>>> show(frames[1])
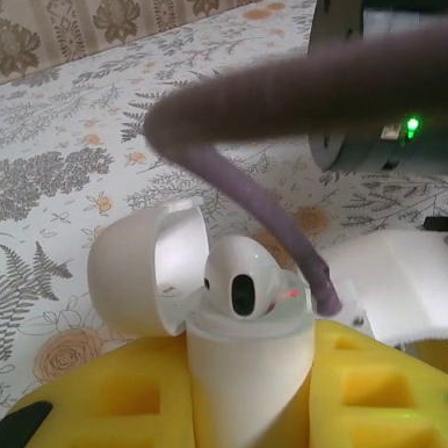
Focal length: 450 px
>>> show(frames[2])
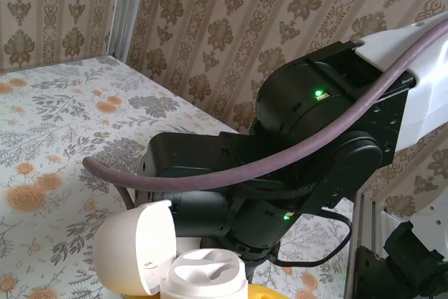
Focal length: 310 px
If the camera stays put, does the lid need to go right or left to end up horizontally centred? right
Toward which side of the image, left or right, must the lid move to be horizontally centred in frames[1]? right
